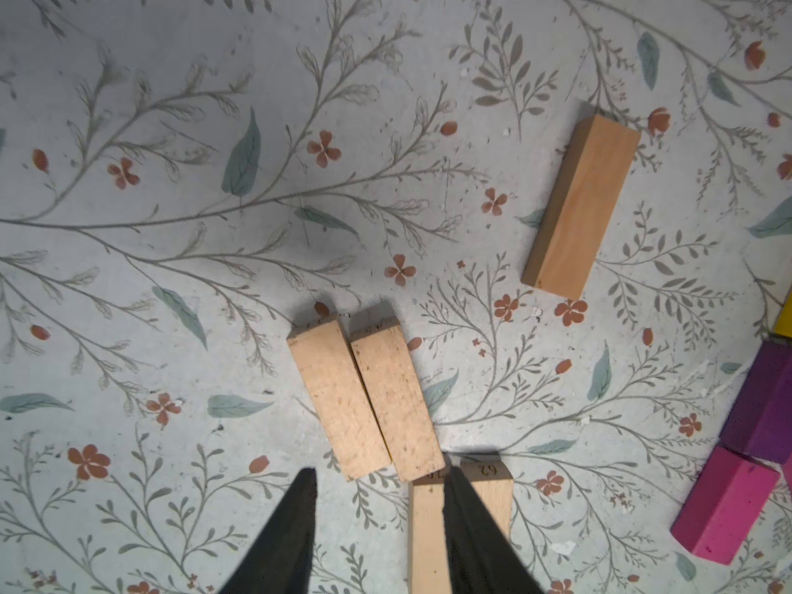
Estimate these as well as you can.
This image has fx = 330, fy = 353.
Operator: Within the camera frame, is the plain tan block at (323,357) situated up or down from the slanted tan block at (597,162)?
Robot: down
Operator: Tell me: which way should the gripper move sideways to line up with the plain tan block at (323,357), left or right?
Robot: left
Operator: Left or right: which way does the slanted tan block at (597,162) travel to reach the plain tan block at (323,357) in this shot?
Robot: left
